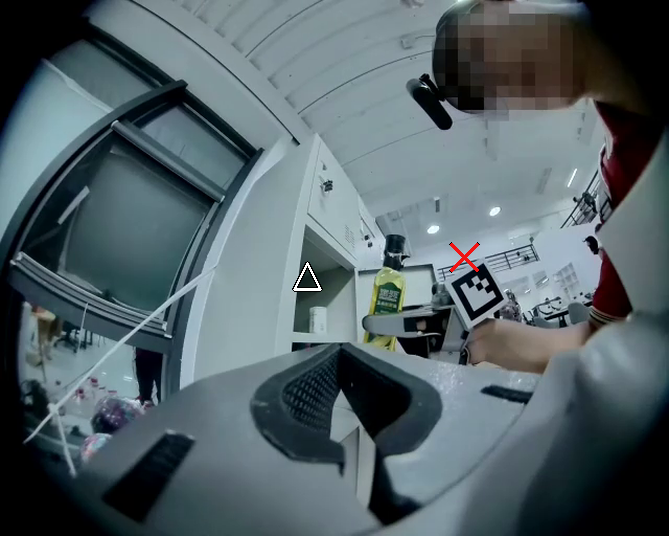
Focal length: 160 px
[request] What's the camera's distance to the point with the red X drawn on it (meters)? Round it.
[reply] 4.99 metres
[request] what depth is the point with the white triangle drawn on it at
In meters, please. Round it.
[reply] 0.64 metres
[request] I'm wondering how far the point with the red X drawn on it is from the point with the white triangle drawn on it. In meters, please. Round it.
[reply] 6.61 metres
